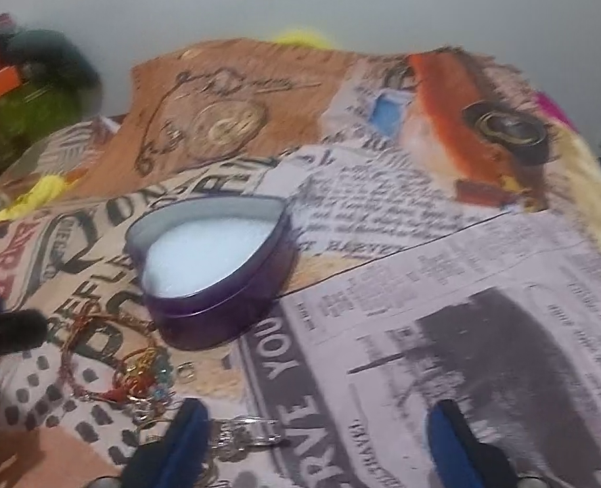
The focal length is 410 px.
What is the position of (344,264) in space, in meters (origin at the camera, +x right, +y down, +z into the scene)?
(0.026, 0.012, 0.238)

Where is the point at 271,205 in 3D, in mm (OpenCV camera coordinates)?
(-18, -23, 247)

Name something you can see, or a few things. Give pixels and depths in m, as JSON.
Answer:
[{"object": "small silvery earring", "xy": [249, 435], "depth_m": 0.150}]

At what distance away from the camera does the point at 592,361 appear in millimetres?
150

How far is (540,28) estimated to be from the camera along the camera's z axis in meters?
1.084

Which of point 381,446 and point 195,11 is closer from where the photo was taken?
point 381,446

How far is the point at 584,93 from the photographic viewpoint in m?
1.167

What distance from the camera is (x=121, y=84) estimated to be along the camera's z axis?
61.58 inches

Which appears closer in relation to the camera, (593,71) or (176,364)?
(176,364)

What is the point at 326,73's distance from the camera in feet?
2.249

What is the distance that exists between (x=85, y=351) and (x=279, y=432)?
0.384 feet

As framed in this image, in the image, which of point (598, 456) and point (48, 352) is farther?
point (48, 352)

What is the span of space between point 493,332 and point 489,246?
0.077 metres

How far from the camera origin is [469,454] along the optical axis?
0.078 metres

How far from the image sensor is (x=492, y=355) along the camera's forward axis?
0.167 metres

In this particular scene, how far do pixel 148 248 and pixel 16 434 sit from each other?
0.429 feet

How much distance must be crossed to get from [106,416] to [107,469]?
0.030 metres

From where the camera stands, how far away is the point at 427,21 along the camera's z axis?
1.198 metres
